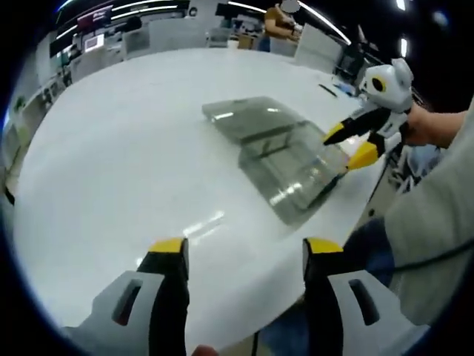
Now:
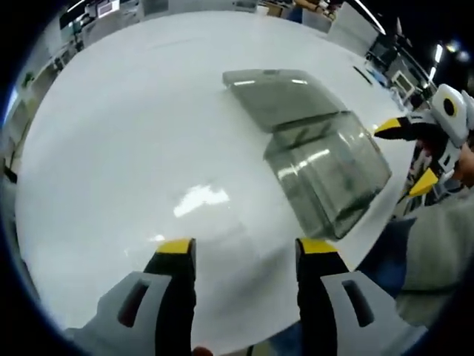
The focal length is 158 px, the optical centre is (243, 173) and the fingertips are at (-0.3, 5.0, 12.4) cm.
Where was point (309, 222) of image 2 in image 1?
[286, 215]
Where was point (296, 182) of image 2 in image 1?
[269, 184]
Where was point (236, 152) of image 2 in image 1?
[217, 166]
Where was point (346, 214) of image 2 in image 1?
[315, 202]
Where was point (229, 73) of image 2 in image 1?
[207, 105]
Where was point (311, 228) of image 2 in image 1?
[289, 219]
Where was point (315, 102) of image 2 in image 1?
[275, 118]
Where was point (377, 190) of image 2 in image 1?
[338, 175]
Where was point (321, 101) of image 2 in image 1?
[283, 118]
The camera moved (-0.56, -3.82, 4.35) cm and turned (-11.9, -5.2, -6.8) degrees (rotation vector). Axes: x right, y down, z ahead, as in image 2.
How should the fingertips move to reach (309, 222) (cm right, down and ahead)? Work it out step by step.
In image 1: (286, 215)
Lens distortion: too large to triangulate
Depth by eye ≈ 14.3 cm
Right of the camera ≈ 6.6 cm
Down from the camera ≈ 5.0 cm
From the fingertips = (right, down, depth) − fingertips = (6.6, 5.0, 14.3) − (-0.3, 5.0, 12.4) = (6.9, 0.0, 1.9) cm
Would closing now pinch that exact spot? no
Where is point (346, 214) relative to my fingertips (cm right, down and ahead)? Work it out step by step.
In image 1: (315, 202)
Lens distortion: too large to triangulate
Depth by eye ≈ 15.9 cm
Right of the camera ≈ 12.7 cm
Down from the camera ≈ 5.1 cm
From the fingertips = (right, down, depth) − fingertips = (12.7, 5.1, 15.9) − (-0.3, 5.0, 12.4) = (13.0, 0.1, 3.5) cm
Would closing now pinch that exact spot? no
